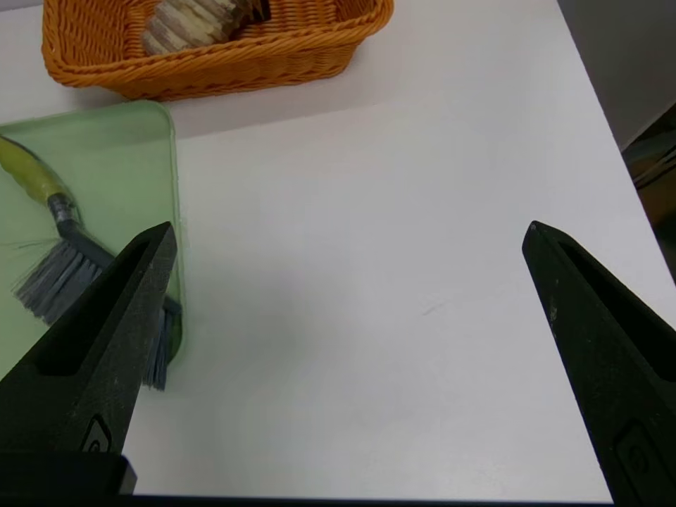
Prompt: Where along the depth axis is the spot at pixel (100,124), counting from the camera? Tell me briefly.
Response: Somewhere near 44.1 cm.

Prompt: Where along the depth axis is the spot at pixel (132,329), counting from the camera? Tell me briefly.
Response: Somewhere near 8.8 cm.

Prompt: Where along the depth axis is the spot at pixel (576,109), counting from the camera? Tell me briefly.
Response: Somewhere near 44.5 cm.

